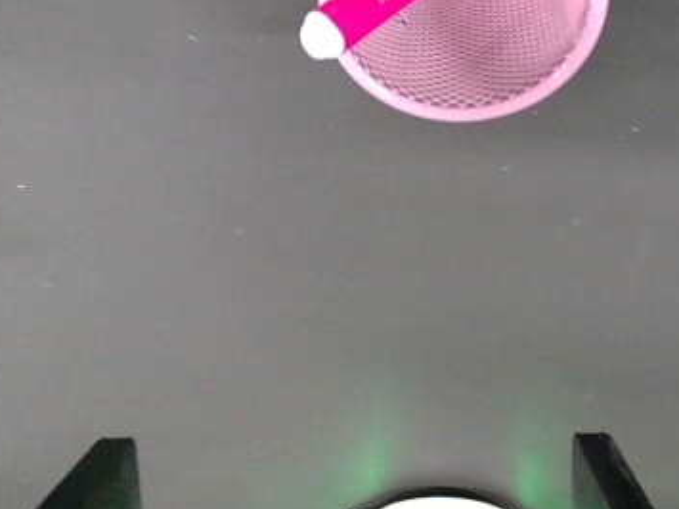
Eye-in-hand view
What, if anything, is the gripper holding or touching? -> The gripper does not appear to be holding or touching any object.
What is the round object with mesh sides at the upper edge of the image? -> A pink mesh container
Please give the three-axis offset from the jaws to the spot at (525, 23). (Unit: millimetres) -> 55 millimeters right, 119 millimeters up, 126 millimeters forward
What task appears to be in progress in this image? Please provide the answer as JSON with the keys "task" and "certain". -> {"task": "possibly placing an item into a container or removing one from it", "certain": false}
